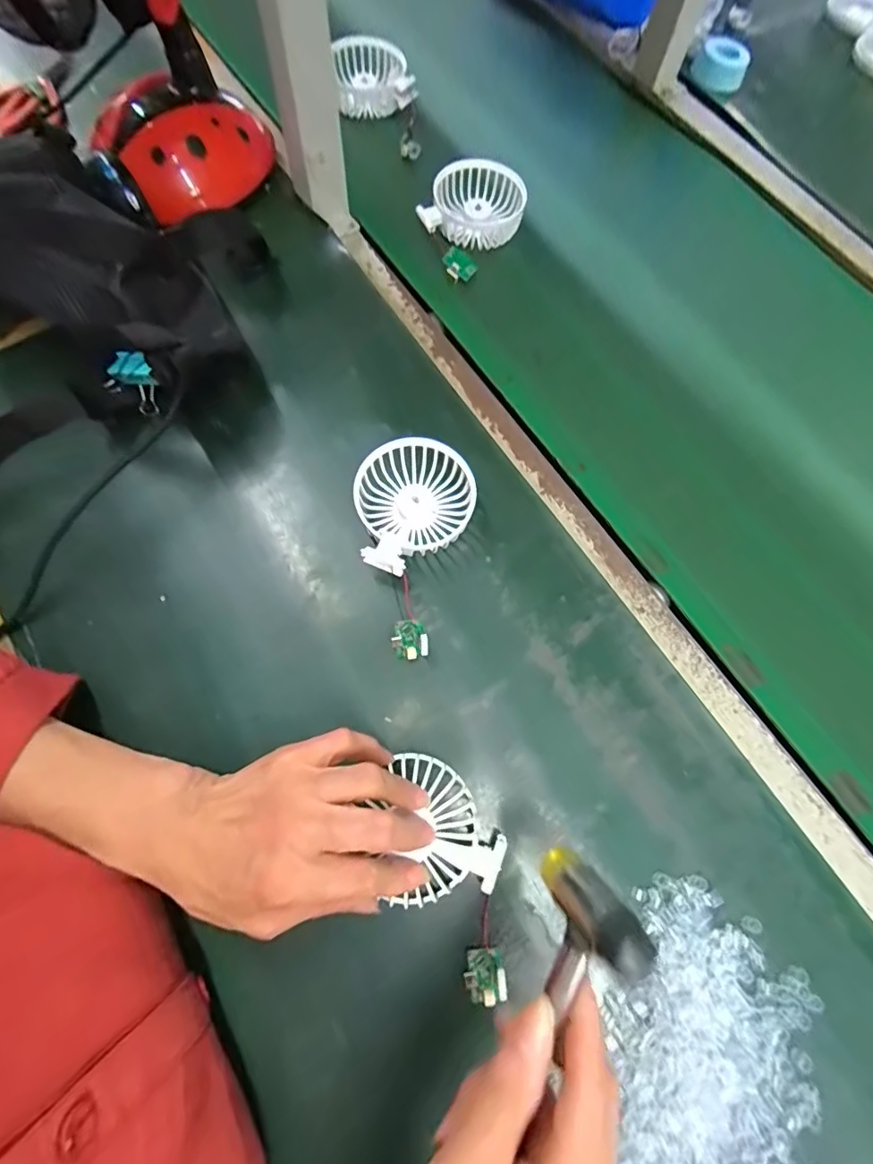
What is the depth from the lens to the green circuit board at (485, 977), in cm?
30.3
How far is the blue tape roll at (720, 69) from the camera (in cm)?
57.5
